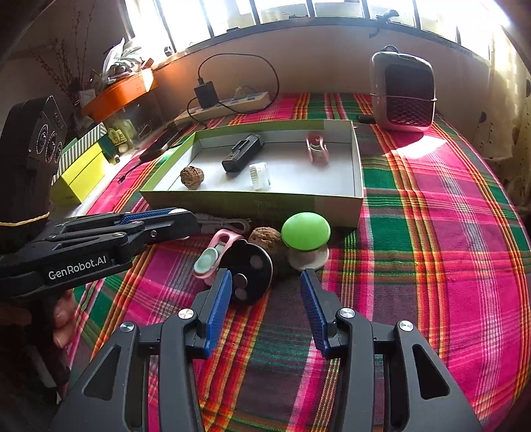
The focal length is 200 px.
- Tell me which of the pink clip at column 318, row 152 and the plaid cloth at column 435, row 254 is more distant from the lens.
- the pink clip
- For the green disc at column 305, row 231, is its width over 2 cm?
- yes
